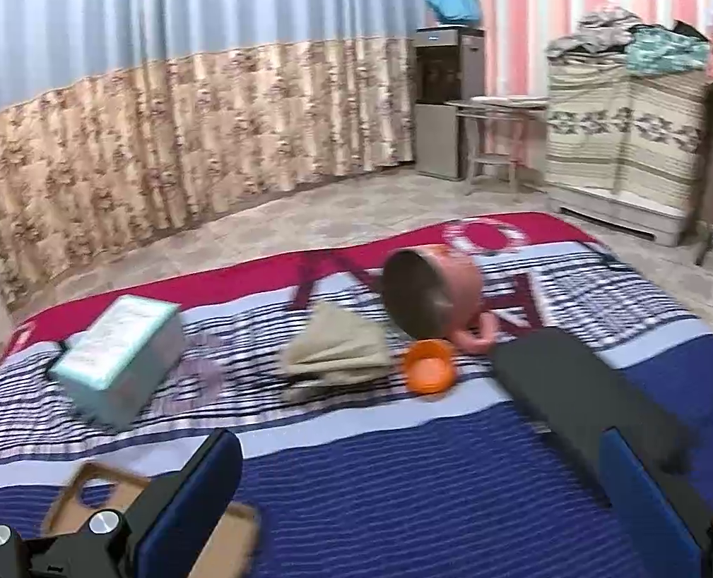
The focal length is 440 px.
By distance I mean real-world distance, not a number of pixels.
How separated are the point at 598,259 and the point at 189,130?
2211mm

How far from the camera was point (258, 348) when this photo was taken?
0.35m

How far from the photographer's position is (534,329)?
0.35 metres

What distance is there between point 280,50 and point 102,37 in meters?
1.05

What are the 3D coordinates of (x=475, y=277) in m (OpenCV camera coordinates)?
(0.096, -0.010, 0.344)

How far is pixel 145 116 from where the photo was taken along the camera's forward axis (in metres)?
1.93

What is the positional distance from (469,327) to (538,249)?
0.534 ft

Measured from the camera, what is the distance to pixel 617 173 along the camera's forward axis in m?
1.70

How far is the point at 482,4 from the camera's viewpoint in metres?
2.35

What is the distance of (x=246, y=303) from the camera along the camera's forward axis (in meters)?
0.41

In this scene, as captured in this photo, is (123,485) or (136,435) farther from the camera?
(136,435)

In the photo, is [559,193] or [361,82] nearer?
[559,193]

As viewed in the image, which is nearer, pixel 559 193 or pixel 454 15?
pixel 559 193

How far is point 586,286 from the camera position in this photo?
1.272ft

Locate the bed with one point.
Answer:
[417,567]

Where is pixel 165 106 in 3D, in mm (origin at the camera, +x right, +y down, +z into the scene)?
(-1010, -937, 1971)

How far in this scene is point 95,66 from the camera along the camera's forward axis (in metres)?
1.66

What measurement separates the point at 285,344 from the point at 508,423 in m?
0.19
